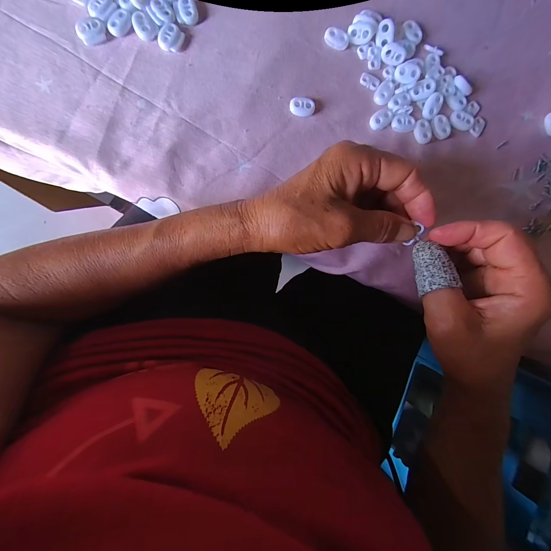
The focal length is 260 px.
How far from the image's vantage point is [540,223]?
0.26 m

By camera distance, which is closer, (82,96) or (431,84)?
(82,96)

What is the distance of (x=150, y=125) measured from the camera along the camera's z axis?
22.4 centimetres

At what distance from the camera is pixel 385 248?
0.24 meters

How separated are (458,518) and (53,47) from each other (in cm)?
50.8

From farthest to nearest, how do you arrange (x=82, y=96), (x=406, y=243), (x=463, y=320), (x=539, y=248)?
(x=539, y=248), (x=82, y=96), (x=406, y=243), (x=463, y=320)

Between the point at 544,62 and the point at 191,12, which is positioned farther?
the point at 544,62

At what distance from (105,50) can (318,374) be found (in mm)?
326

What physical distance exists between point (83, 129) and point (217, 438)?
0.26 meters

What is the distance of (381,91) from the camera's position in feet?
0.80

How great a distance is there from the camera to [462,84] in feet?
0.80

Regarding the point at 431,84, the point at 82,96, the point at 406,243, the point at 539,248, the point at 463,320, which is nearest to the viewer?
the point at 463,320

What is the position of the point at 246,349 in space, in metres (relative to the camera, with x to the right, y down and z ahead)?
(-0.022, 0.055, 0.197)

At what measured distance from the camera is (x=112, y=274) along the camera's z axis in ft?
0.60

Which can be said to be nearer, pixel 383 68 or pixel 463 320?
pixel 463 320

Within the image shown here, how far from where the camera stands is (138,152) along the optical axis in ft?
0.73

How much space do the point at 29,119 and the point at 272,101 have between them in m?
0.20

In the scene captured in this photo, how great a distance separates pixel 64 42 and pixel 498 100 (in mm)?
397

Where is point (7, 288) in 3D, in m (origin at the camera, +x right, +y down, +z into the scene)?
(-0.176, 0.008, 0.172)

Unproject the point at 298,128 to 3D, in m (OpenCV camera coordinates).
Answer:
(0.021, -0.133, 0.238)

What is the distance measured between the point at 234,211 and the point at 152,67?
6.47 inches

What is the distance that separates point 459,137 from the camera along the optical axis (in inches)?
10.01

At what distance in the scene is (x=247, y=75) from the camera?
232mm
